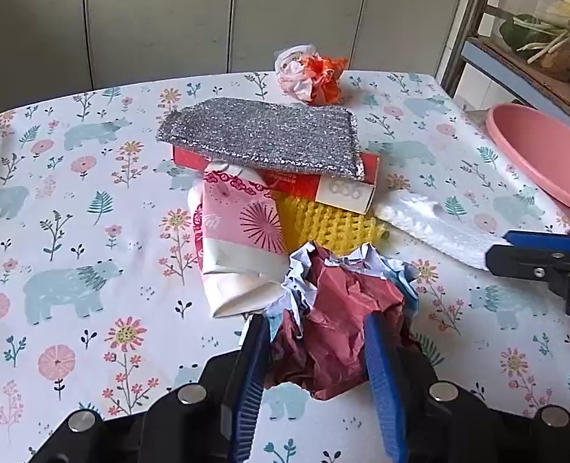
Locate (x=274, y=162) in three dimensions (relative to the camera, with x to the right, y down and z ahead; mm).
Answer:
(-6, -40, 219)

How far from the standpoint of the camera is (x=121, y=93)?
1.085 ft

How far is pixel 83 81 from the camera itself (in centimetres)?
87.5

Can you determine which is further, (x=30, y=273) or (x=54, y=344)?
(x=30, y=273)

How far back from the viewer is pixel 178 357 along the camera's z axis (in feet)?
0.572

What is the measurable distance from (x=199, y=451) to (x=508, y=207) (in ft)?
1.037

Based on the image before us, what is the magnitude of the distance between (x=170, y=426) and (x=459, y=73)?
2.671 ft

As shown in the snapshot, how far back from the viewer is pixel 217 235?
0.185 metres

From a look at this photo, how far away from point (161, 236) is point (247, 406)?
0.168 m

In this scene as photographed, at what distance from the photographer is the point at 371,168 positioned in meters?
0.239

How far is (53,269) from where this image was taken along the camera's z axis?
20.0cm

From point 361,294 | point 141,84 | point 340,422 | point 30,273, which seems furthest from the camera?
point 141,84

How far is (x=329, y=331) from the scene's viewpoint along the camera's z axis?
126mm

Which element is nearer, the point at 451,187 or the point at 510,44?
the point at 451,187

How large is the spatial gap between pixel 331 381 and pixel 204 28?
3.316 ft

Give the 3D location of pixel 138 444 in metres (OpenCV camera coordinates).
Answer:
(-0.033, 0.046, 0.068)

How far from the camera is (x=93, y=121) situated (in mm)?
309

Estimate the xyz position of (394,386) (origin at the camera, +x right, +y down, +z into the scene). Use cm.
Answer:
(2.4, 3.5, 7.7)

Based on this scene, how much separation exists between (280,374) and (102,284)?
0.130m

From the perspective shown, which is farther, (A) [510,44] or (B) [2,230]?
(A) [510,44]

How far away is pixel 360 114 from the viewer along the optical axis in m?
0.362

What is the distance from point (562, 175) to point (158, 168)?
550mm

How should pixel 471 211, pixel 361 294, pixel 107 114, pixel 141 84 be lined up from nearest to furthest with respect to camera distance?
pixel 361 294 < pixel 471 211 < pixel 107 114 < pixel 141 84
